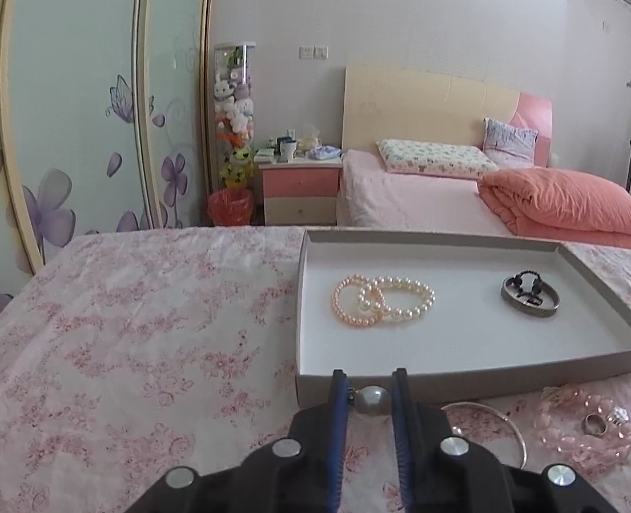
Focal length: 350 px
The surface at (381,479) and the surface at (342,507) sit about 29 mm from each other.
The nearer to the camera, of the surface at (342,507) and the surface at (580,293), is the surface at (342,507).
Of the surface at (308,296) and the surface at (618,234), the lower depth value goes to the surface at (308,296).
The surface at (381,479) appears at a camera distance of 167 mm.
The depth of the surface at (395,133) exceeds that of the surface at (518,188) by 907 mm.
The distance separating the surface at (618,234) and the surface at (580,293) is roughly 1175 mm.
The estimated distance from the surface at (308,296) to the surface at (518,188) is 1199 mm.
